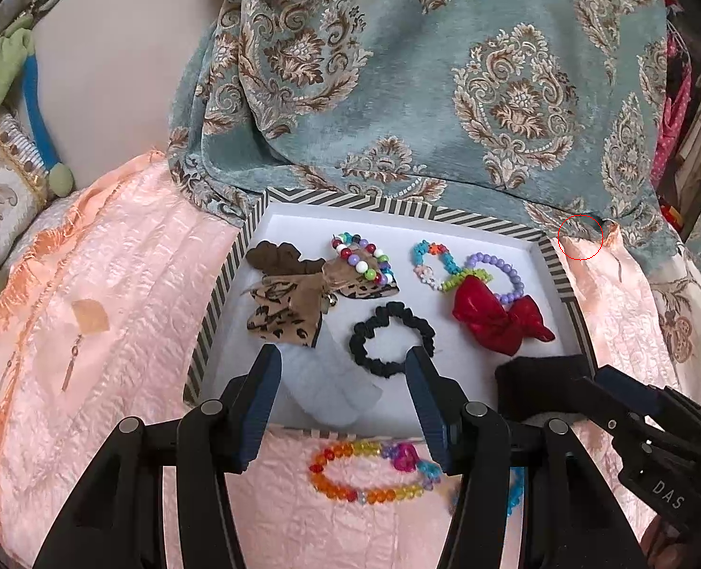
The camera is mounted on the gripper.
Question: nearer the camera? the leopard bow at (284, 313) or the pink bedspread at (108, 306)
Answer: leopard bow

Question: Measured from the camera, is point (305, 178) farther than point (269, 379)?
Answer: yes

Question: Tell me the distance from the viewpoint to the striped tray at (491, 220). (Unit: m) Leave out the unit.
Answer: 0.295

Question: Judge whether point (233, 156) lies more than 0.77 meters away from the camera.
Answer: no

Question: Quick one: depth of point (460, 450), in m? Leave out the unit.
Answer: 0.066

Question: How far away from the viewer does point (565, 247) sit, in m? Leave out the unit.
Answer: 0.332

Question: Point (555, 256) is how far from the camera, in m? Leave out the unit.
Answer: 0.272

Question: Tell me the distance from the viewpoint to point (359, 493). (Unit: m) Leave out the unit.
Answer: 0.155

